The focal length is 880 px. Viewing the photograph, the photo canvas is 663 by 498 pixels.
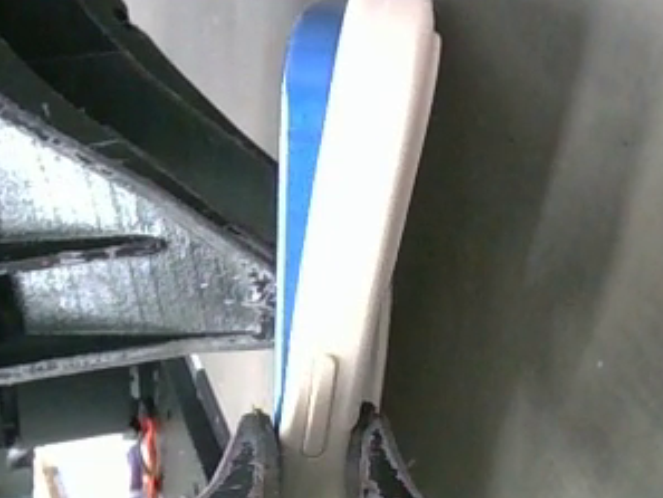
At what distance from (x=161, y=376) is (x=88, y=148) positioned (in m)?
0.23

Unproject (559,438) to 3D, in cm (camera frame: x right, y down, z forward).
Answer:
(3.9, 3.3, 14.9)

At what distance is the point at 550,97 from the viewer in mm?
144

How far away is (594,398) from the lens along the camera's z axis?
140 millimetres

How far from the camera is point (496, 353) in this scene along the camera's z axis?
164 millimetres

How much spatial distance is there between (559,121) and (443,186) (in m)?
0.04

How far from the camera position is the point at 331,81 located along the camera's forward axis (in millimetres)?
108

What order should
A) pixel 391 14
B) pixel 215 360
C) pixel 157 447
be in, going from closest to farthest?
1. pixel 391 14
2. pixel 215 360
3. pixel 157 447

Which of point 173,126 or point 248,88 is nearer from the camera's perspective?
point 173,126

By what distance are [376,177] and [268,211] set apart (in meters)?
0.09

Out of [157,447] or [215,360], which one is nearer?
[215,360]

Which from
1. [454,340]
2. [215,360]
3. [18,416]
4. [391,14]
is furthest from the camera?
[18,416]

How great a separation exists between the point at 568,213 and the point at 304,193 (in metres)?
0.05

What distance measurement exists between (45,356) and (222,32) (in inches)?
5.64

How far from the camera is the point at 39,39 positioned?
0.20m

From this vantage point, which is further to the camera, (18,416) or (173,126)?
(18,416)

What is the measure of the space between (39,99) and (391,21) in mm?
86

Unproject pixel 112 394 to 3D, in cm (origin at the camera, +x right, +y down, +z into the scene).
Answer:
(-9.5, 6.3, 37.9)

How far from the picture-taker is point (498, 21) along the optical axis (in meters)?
0.15

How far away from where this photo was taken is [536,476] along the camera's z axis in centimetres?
15.5

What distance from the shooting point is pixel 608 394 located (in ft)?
0.45

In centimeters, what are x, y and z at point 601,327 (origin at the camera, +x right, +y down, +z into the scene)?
(4.3, 1.2, 13.7)

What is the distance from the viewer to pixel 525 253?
0.503 feet
